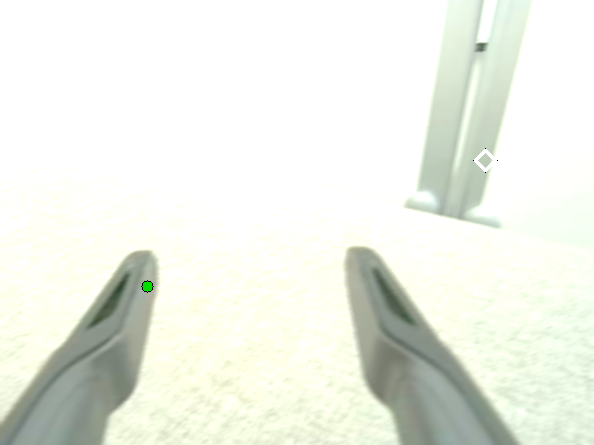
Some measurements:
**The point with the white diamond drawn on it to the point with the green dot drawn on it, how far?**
The actual distance between the point with the white diamond drawn on it and the point with the green dot drawn on it is close to 0.528m.

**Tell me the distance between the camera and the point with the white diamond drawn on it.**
The image puts the point with the white diamond drawn on it at a depth of 0.560m.

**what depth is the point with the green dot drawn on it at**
The point with the green dot drawn on it sits 0.096m from the camera.

